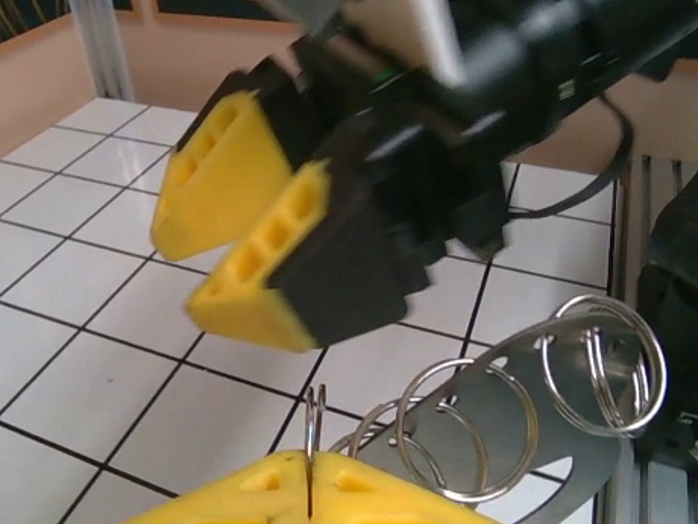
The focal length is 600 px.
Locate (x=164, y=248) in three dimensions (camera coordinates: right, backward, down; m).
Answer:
(-0.066, -0.210, -0.005)

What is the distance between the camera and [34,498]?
367 millimetres

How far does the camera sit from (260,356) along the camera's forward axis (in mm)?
465

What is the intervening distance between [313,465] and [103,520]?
335mm

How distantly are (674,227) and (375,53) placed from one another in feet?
0.921

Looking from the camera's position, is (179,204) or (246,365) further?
(246,365)

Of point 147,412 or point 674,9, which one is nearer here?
point 674,9

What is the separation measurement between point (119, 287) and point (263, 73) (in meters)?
0.375

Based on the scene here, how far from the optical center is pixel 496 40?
183mm

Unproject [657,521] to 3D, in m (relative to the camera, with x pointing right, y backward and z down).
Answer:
(0.181, -0.367, 0.153)

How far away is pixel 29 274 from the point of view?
540 mm

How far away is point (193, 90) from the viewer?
86.4 centimetres

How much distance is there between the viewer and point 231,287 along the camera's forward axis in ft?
0.564

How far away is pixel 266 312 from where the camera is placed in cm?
16.8

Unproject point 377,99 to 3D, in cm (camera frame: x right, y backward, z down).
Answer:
(0.8, -17.3, -4.6)

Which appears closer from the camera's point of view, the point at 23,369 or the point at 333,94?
the point at 333,94

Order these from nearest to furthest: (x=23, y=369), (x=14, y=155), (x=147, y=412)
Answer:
(x=147, y=412)
(x=23, y=369)
(x=14, y=155)

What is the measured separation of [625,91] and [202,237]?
1.975ft

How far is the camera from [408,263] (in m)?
0.187

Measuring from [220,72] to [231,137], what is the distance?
2.255 feet

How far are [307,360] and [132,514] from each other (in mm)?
164

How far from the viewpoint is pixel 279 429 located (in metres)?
0.412

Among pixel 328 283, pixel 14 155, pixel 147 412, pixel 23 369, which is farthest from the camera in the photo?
pixel 14 155
